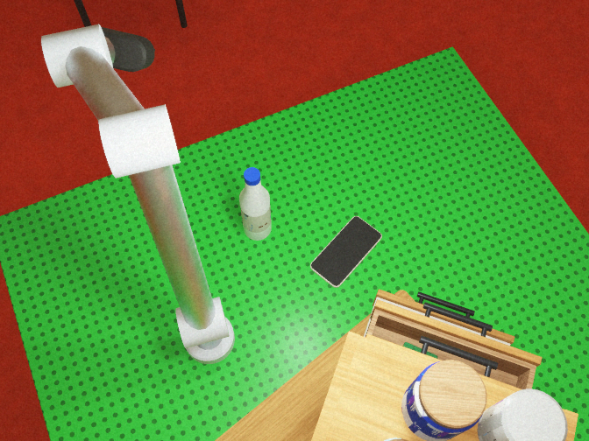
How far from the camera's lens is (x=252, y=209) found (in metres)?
1.219

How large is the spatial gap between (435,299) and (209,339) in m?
0.443

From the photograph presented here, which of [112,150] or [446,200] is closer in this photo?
[112,150]

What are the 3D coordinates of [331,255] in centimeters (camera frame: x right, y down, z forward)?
(7.8, 7.3, 132.5)

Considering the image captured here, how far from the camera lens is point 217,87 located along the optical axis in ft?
8.502

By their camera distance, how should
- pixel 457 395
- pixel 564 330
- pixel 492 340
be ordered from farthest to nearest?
1. pixel 564 330
2. pixel 492 340
3. pixel 457 395

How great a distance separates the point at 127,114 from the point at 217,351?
58.7 centimetres

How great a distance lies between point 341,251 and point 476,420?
0.653m

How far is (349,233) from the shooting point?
1.347m

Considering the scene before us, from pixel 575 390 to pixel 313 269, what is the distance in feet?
1.831

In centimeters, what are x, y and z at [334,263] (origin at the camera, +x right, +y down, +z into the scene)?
(8.3, 9.0, 131.7)

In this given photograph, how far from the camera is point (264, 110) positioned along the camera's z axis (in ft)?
8.348

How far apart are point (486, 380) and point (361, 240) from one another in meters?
0.527

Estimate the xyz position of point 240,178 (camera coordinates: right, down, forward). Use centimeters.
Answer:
(-12.1, -9.5, 141.3)

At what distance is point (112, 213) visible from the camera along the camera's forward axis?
4.502 ft

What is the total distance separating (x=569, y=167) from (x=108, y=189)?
1810 mm

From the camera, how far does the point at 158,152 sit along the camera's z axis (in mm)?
756

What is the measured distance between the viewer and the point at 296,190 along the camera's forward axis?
140.0 cm

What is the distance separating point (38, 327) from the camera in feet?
4.136

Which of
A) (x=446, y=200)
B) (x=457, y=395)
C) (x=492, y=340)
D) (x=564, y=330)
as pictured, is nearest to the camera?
(x=457, y=395)

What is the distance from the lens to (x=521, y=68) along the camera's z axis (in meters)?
2.647
